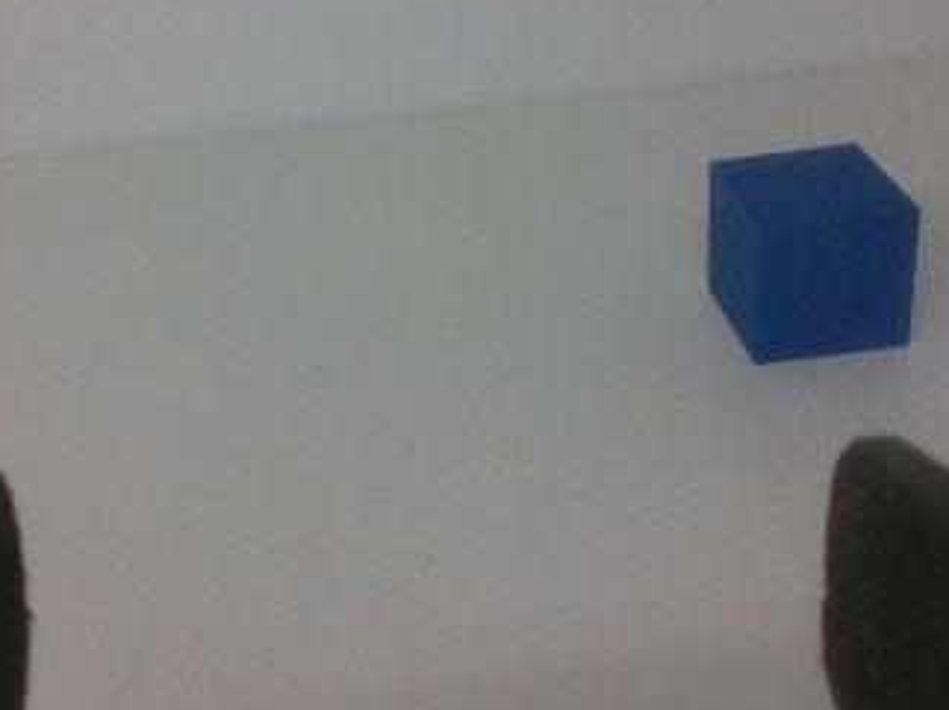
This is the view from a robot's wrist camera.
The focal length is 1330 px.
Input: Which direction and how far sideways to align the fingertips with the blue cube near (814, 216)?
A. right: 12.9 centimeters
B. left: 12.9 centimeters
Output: A
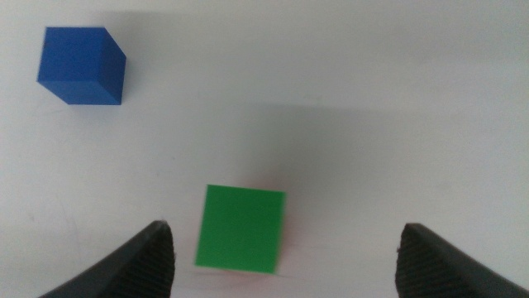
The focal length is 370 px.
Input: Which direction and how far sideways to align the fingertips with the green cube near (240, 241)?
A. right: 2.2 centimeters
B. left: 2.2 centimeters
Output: B
